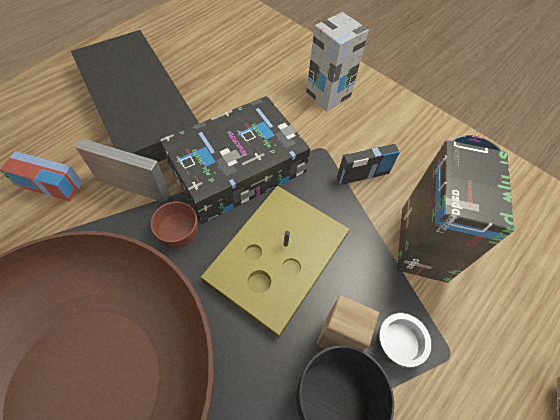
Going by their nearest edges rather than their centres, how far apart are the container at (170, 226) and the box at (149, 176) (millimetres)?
14

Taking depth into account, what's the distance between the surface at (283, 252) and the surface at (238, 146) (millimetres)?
112

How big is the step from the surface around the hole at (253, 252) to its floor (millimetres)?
6

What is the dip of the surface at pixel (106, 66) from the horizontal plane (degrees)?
0

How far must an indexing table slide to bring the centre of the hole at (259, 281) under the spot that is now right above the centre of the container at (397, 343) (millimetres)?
127

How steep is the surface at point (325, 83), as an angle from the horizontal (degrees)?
90

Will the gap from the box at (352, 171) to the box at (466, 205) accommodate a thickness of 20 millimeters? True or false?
true

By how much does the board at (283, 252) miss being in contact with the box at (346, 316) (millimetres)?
24

